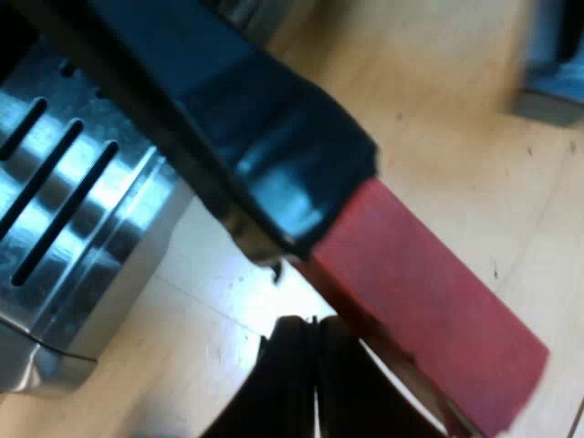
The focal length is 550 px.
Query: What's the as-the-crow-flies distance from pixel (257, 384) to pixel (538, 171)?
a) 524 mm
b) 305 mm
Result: b
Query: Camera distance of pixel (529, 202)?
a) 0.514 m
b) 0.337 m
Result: b
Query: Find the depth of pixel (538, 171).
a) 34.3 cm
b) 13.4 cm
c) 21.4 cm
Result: a
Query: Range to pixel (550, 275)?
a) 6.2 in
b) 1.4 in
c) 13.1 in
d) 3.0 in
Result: c
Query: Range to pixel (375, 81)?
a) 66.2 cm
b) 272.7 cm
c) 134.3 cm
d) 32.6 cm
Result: d
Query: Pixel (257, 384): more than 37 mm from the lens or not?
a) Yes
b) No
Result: a
